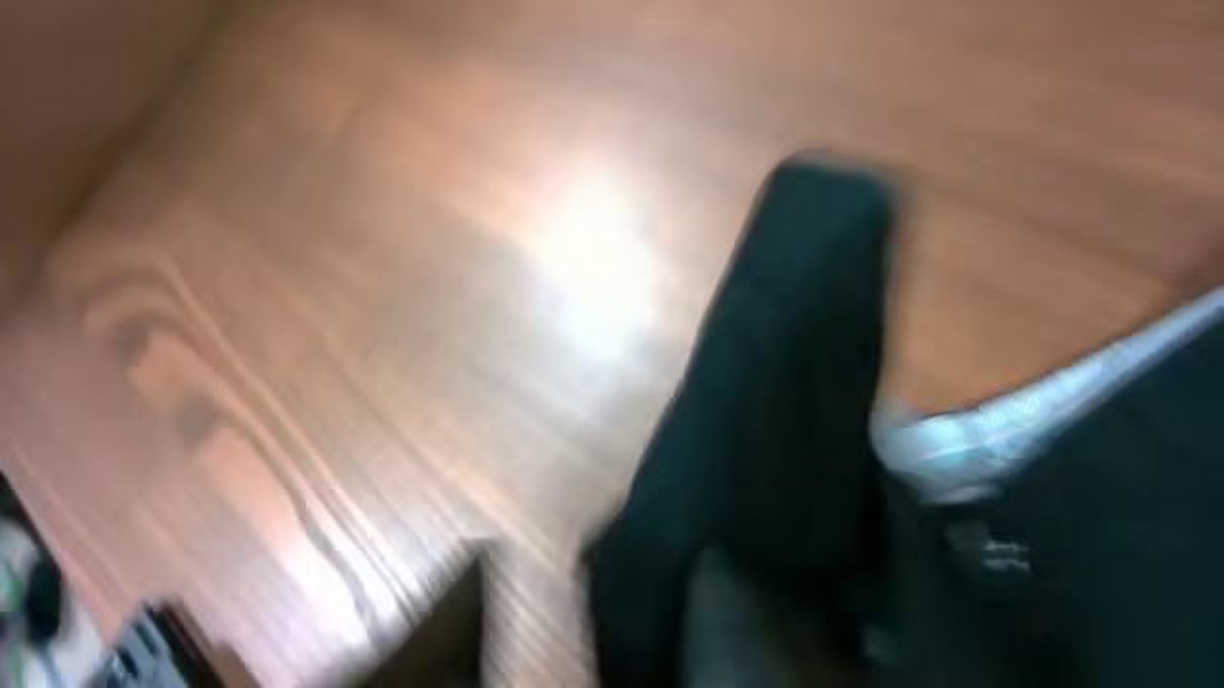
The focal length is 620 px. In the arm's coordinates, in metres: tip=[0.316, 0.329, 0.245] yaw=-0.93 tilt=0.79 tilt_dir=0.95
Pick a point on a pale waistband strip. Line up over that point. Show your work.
Pale waistband strip: at (995, 430)
Where the gripper would land: (750, 554)
Gap right in the image: about 0.122 m
Gap up in the image: about 0.058 m
Image right, in the arm's axes = (cos(yaw), sin(yaw)) = (cos(-0.93), sin(-0.93)) = (0.598, -0.802)
Image up, in the arm's axes = (-sin(yaw), cos(yaw)) = (0.802, 0.598)
Move = gap right * image right + gap up * image up = 0.122 * (0.598, -0.802) + 0.058 * (0.802, 0.598) = (0.119, -0.063) m
New position = tip + move = (0.316, 0.329) + (0.119, -0.063) = (0.435, 0.266) m
Distance to move = sqrt(0.119^2 + (-0.063)^2) = 0.135 m
Lined up before moving (within 0.02 m)? 0.135 >= 0.02, so no
